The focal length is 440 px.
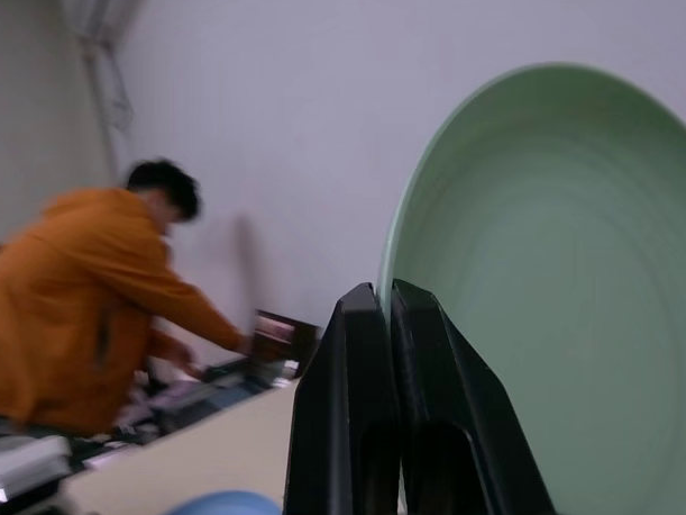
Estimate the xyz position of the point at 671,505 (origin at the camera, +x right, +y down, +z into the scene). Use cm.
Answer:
(10.2, 7.7, 13.8)

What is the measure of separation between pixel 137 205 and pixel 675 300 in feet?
3.490

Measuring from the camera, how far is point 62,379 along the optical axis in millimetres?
905

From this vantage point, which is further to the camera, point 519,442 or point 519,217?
point 519,217

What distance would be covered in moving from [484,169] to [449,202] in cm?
1.7

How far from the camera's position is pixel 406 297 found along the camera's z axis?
8.3 centimetres

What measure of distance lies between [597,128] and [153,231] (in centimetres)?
100.4

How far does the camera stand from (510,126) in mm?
130

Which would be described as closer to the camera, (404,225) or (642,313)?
(404,225)

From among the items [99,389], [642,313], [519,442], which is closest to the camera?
[519,442]

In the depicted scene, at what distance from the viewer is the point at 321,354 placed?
7.2cm

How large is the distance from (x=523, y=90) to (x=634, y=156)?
67mm

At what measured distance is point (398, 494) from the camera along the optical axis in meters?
0.065

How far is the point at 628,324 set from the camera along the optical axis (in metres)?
0.150

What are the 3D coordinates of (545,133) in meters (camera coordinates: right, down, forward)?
(0.065, -0.040, 0.143)

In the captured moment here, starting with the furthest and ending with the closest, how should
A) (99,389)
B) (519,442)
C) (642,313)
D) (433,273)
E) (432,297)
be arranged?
1. (99,389)
2. (642,313)
3. (433,273)
4. (432,297)
5. (519,442)

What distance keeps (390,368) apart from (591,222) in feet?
0.386

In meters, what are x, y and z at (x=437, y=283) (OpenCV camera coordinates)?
(0.025, 0.007, 0.120)

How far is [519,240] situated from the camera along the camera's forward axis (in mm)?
139

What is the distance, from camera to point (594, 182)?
15.7 cm

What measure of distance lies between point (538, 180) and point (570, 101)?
26 millimetres

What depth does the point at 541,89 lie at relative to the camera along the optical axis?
0.416ft

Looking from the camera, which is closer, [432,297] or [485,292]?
[432,297]
